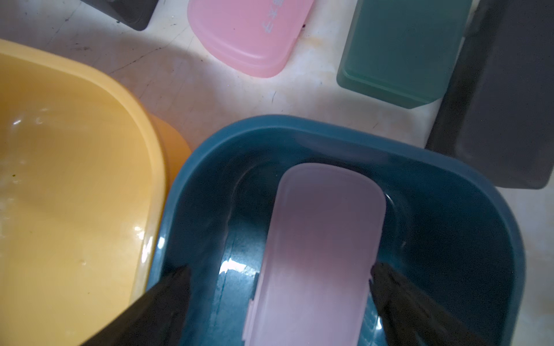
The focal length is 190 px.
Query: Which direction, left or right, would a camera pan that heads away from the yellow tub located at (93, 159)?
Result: right
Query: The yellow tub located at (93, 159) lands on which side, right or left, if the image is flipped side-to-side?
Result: right
